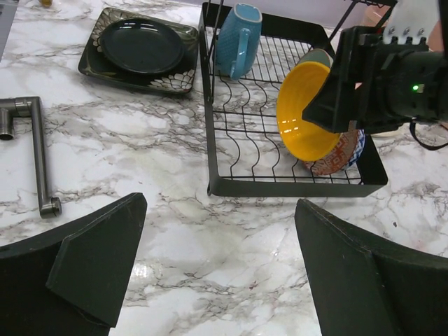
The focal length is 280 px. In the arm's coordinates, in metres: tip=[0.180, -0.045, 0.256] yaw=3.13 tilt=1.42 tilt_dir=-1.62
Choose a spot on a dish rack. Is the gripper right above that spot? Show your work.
Dish rack: pixel (250, 164)
Spot straight below the gripper: (177, 280)
Gap right in the image ≈ 0.109 m
Gap up in the image ≈ 0.191 m
Image right, in the arm's axes = (cos(yaw), sin(yaw)) = (cos(3.13), sin(3.13)) = (-1.000, 0.012)
Image up, in the arm's axes = (-sin(yaw), cos(yaw)) = (-0.012, -1.000)
Move = gap right × image right + gap up × image up = 0.109 × (-1.000, 0.012) + 0.191 × (-0.012, -1.000) = (-0.111, -0.190) m
Target = tip + move = (0.180, -0.045) + (-0.111, -0.190) = (0.069, -0.235) m
Length of the move = √((-0.111)² + (-0.190)²) = 0.220 m
Lined up (within 0.02 m)? 0.220 ≥ 0.02, so no
